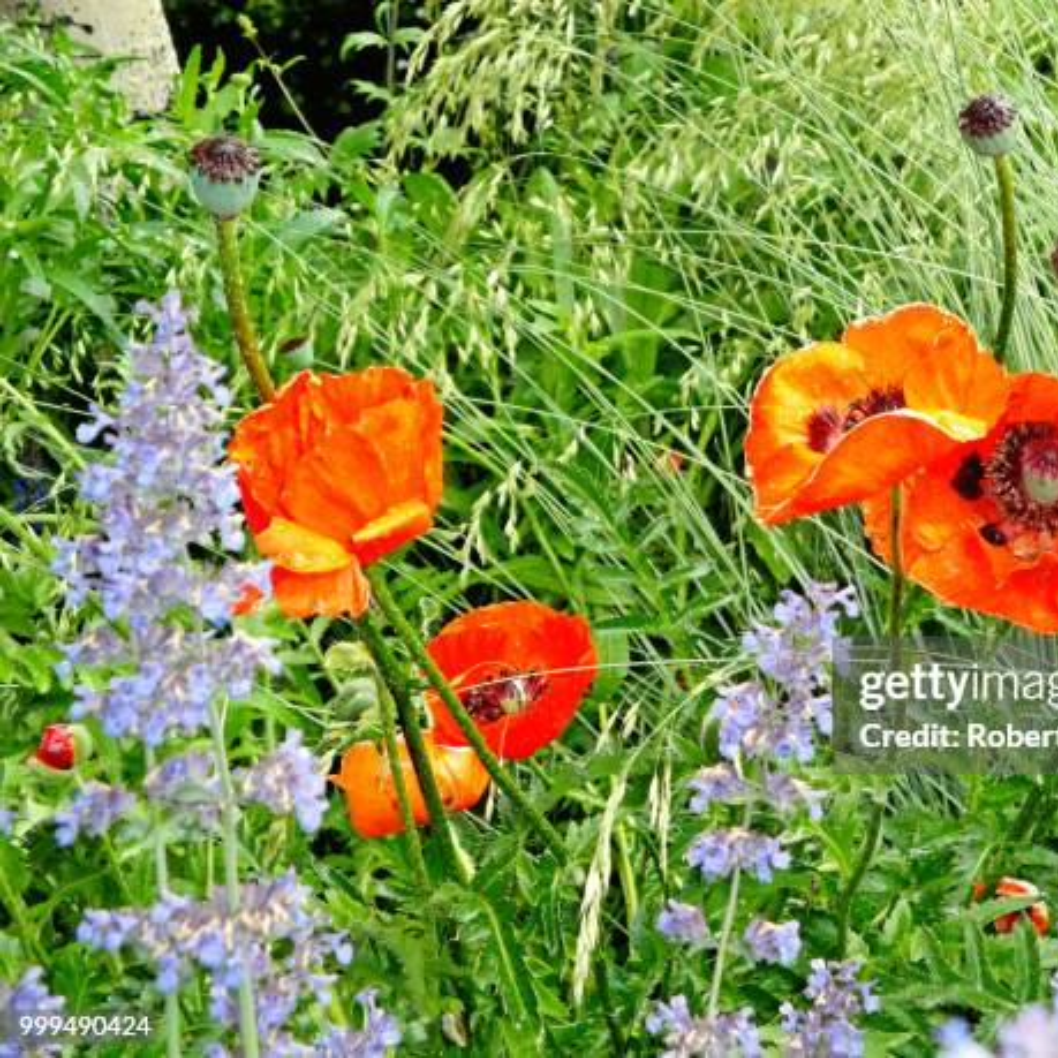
What distance is the orange poppy petal at (x=863, y=464) from the camera at? Give it in cm. Roughly is fine. Write numbers in words.
one hundred seventeen centimetres
Find the difference in distance from the camera, the orange poppy flower at (x=1056, y=517) versus the purple flower cluster at (x=160, y=547). Give it in cm. Roughly is fine. Write numbers in words.
thirty-two centimetres
The point at (x=178, y=457) is how far from the camera? Give it in cm. Roughly is fine. Write numbers in words.
ninety-four centimetres
